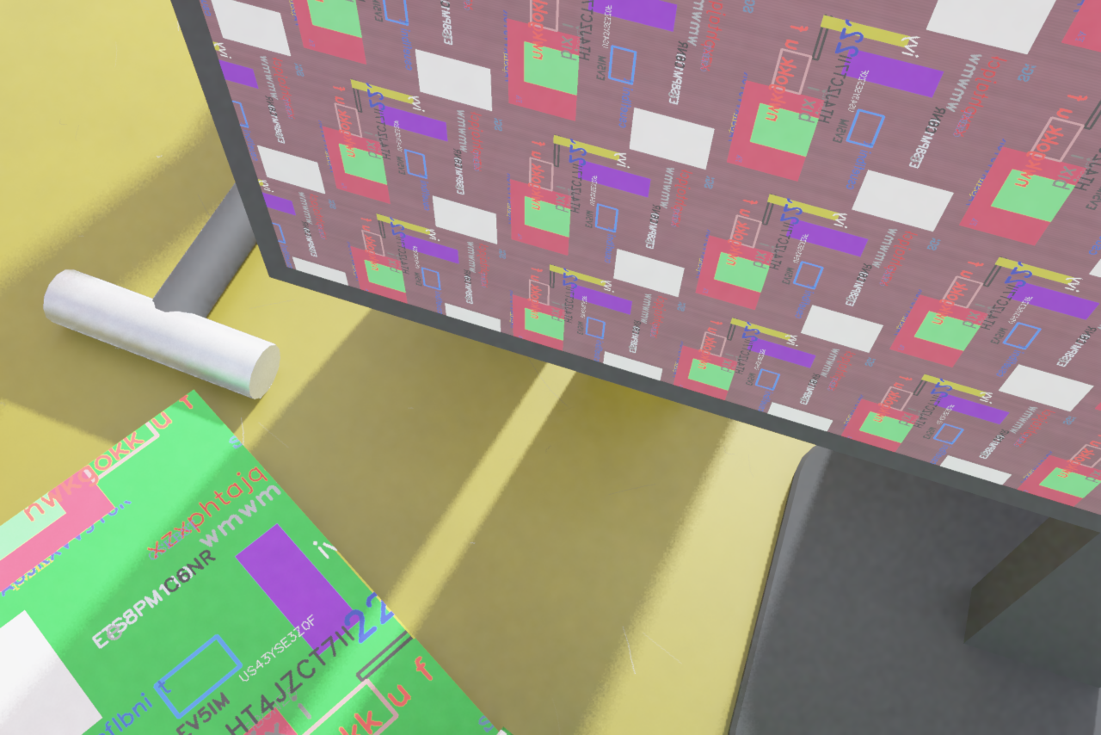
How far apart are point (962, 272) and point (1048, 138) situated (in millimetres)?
45

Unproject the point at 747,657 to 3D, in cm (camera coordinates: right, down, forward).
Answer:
(8.2, 12.0, 45.0)

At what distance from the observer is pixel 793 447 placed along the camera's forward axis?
50.2 centimetres

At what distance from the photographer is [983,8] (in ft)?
0.624

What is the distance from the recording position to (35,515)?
0.465m

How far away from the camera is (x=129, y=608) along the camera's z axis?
446mm

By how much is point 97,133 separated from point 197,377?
17.6 centimetres

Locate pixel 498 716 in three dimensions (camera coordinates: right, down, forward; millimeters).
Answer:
(-21, 141, 438)

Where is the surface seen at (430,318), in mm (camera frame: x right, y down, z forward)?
(-39, -16, 349)

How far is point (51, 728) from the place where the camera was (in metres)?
0.421

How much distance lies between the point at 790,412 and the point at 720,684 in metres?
0.170

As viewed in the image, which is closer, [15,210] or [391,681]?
[391,681]

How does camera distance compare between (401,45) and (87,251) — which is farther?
(87,251)

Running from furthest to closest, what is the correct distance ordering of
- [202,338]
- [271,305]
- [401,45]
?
[271,305] → [202,338] → [401,45]

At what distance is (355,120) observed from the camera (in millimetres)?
276

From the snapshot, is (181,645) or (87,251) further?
(87,251)

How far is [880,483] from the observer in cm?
48.3

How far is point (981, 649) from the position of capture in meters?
0.446

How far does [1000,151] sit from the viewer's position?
0.706 feet

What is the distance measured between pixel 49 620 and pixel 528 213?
292 millimetres

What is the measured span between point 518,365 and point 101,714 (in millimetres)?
232

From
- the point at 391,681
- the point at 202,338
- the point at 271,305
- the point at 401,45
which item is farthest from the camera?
the point at 271,305
